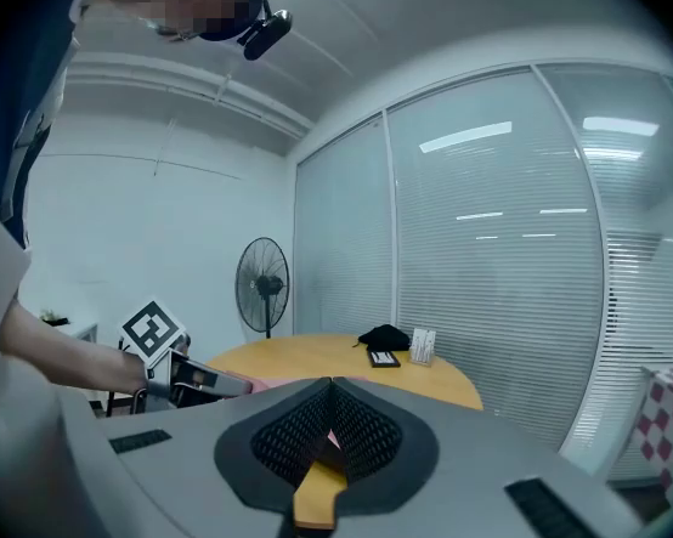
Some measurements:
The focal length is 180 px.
Quick one: depth of the surface at (203, 136)?

~1.36 m.

I'd like the distance from the camera to the surface at (453, 320).

~0.81 m.

Estimate the distance from the camera to the surface at (478, 220).

~0.77 m.

In three-dimensional space, how far apart are the surface at (317, 164) and the surface at (326, 198)?

~0.42 m.

What's the distance from my viewpoint to the surface at (317, 164)?

~1.63 m.

What is the distance between the camera and the surface at (186, 245)?

~1.28 m.

Can you measure the surface at (239, 190) to the surface at (186, 245)?

~0.73 m.

